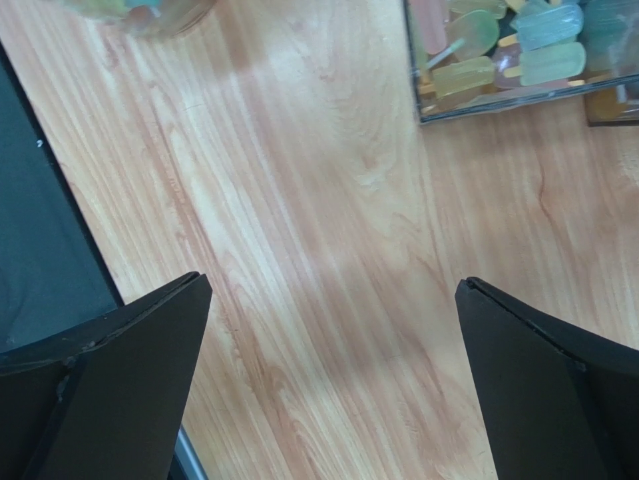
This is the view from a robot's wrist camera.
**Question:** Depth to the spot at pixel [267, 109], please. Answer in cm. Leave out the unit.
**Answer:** 22.9

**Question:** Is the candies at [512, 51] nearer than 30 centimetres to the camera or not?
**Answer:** Yes

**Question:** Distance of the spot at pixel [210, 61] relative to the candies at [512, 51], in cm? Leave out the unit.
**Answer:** 15.1

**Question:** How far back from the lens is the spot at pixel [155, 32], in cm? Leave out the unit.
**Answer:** 23.0

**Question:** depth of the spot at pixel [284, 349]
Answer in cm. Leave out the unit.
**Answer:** 26.0

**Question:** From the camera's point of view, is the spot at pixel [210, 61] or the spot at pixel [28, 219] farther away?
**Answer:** spot at pixel [28, 219]

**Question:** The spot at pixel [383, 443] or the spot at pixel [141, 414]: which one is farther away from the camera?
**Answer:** spot at pixel [383, 443]

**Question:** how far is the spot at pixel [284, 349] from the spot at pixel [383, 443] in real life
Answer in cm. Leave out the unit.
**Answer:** 8.6

